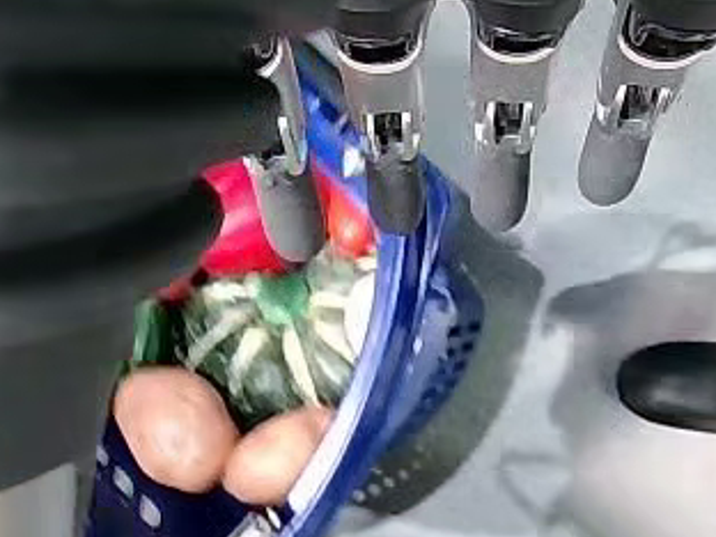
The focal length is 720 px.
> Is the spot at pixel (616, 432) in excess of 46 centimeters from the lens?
Yes
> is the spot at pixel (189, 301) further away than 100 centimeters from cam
No
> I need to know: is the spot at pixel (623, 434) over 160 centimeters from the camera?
No
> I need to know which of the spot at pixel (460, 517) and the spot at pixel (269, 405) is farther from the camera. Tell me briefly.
The spot at pixel (460, 517) lies farther out.
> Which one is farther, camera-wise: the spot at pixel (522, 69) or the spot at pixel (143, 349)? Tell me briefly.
The spot at pixel (143, 349), I'd say.
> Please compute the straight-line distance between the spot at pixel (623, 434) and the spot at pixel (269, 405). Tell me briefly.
They're about 32.8 centimeters apart.
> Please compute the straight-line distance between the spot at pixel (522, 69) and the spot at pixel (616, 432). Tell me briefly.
It's about 55.6 centimeters.
